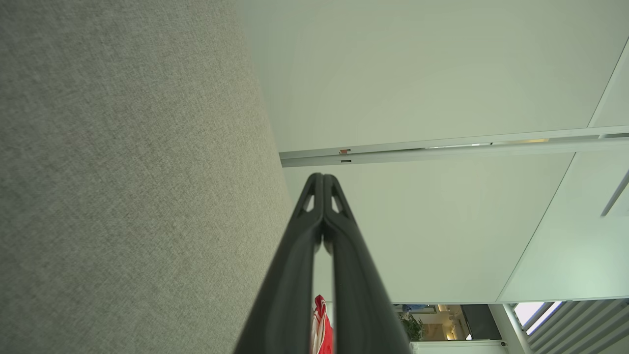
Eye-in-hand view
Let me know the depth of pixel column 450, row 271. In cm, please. 109.9 centimeters.
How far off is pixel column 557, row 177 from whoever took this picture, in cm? 78.3 centimeters.
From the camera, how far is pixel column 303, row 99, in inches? 27.5 inches.
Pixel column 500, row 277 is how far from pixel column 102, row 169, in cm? 147.5 centimeters.
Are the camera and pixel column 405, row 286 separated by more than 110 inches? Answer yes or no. No.
